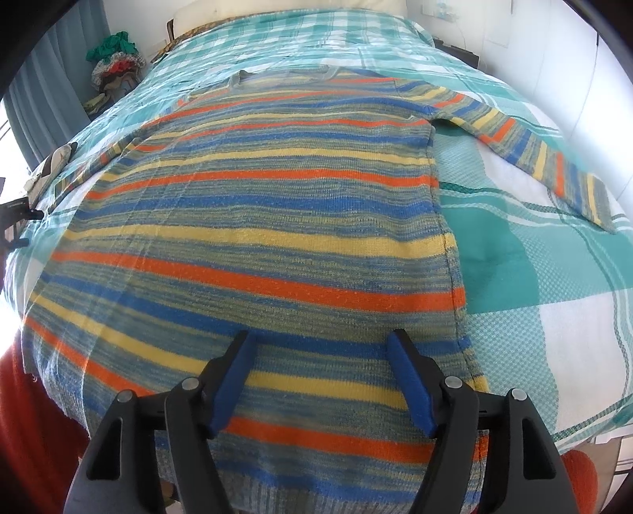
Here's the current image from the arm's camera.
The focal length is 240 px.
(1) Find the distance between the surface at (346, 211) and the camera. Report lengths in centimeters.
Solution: 13.4 cm
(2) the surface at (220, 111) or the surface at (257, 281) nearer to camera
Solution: the surface at (257, 281)
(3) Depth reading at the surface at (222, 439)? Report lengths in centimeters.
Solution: 8.3 cm
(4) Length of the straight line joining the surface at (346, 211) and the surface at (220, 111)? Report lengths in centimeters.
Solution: 23.7 cm
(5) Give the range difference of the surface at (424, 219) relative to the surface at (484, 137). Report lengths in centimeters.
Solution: -4.3 cm
